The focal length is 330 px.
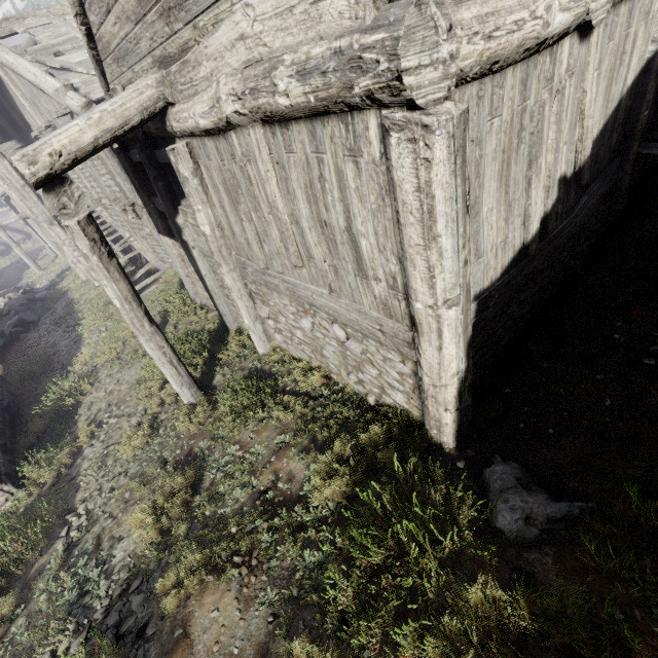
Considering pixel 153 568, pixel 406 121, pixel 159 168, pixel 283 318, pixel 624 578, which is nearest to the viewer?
pixel 406 121

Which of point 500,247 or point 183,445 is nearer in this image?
point 500,247

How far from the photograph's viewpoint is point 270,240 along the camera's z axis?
4863 mm

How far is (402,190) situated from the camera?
246 cm

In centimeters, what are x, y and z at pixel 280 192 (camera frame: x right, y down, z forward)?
(-59, -164, 396)

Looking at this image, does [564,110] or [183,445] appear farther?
[183,445]

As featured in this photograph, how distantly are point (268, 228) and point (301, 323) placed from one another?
1589mm

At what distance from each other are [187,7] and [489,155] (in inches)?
140

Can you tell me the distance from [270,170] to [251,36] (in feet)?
3.73

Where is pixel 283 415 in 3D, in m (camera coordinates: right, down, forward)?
(-0.79, 1.50, 5.69)

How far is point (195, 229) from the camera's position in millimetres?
7637

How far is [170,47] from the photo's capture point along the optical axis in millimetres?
4305

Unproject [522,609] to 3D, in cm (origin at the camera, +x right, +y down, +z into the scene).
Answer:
(137, 198, 233)

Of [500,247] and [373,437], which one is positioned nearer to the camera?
[500,247]

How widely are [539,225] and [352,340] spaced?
2.66 metres

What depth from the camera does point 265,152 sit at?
11.9 ft

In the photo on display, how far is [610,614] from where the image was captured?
2316mm

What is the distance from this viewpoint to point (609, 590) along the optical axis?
2.42 metres

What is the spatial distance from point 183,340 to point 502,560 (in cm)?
865

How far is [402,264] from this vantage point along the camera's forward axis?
3.03 meters

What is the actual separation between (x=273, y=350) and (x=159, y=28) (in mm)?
5696

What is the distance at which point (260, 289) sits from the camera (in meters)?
6.47

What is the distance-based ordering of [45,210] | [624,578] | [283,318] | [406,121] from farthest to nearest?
[45,210] > [283,318] > [624,578] > [406,121]
